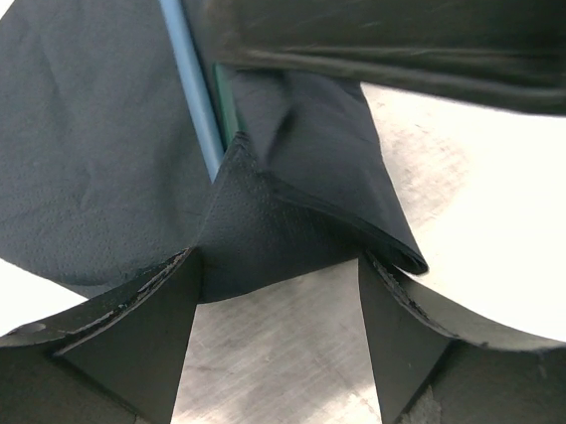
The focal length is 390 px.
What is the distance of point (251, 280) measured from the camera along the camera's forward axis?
0.479ft

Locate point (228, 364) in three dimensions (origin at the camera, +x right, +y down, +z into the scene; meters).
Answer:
(-0.022, 0.061, 0.157)

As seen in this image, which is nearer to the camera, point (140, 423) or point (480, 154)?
point (140, 423)

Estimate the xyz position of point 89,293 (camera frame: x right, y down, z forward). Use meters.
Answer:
(-0.076, 0.032, 0.154)

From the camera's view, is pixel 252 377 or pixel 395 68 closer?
pixel 395 68

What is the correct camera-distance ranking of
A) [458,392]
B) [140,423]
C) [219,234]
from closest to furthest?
[458,392] < [140,423] < [219,234]

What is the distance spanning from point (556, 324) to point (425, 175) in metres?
0.086

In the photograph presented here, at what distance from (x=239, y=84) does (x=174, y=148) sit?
0.199ft

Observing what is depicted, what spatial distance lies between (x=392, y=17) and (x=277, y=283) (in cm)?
11.4

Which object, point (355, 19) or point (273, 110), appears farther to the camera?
point (273, 110)

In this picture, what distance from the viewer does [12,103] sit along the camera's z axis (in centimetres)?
15.4

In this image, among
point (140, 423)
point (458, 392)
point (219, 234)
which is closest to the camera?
point (458, 392)

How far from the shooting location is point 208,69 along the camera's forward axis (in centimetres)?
15.3

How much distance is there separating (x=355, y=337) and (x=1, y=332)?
0.139 m

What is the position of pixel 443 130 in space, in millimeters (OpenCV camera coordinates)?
(67, -34, 161)

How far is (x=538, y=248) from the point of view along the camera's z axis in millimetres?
162

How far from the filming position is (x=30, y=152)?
154 mm

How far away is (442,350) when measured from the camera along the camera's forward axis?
68mm

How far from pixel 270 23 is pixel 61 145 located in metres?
0.113

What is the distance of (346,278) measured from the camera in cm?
15.8

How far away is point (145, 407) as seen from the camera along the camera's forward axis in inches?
3.81

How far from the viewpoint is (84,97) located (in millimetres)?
155

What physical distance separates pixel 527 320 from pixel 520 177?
61 millimetres
